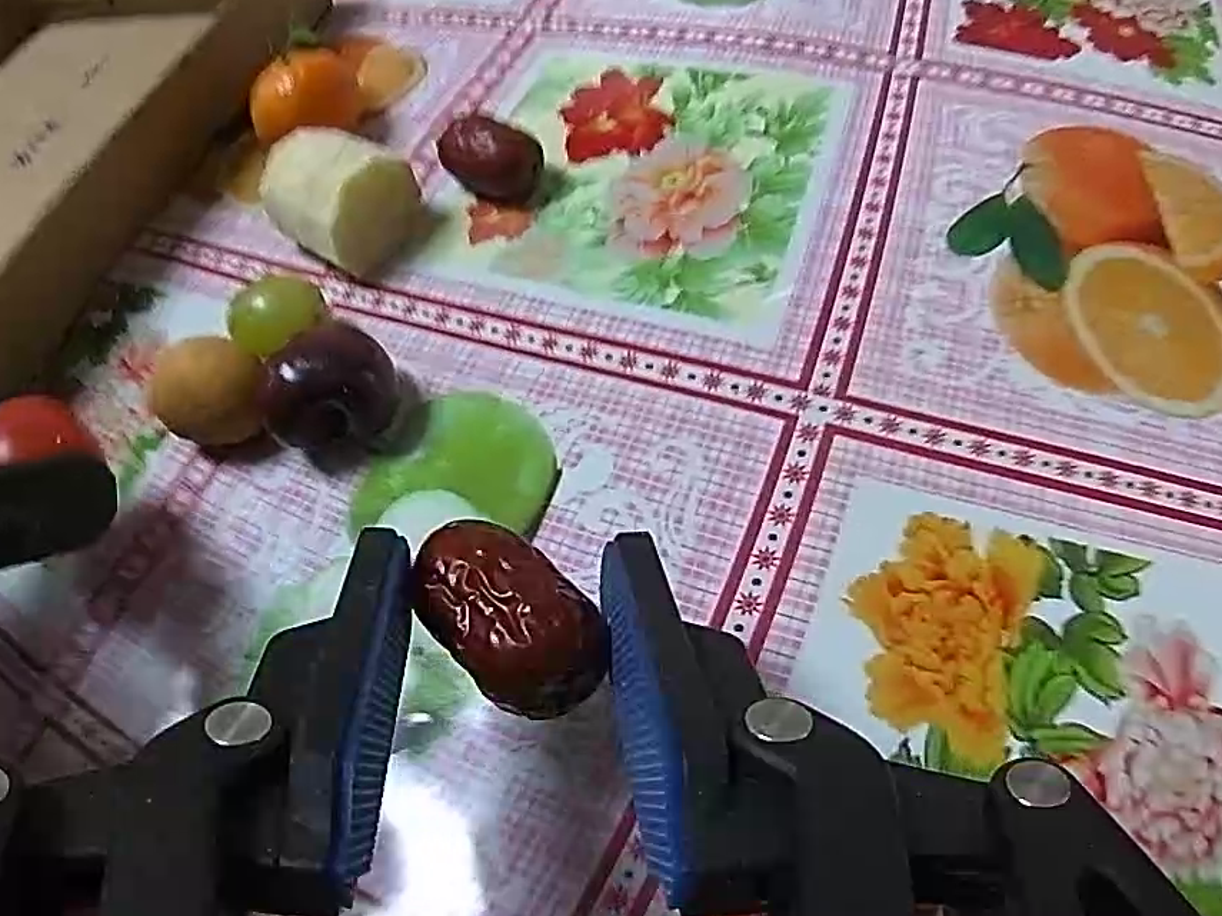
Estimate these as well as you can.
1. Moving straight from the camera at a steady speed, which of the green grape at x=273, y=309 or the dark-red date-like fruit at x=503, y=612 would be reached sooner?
the dark-red date-like fruit
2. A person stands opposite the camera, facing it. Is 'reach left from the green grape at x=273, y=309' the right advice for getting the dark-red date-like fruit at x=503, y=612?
yes
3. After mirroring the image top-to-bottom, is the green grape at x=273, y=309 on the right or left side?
left
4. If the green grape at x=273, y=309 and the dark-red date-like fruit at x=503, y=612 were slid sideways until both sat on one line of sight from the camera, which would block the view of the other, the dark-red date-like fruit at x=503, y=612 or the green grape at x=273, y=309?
the dark-red date-like fruit
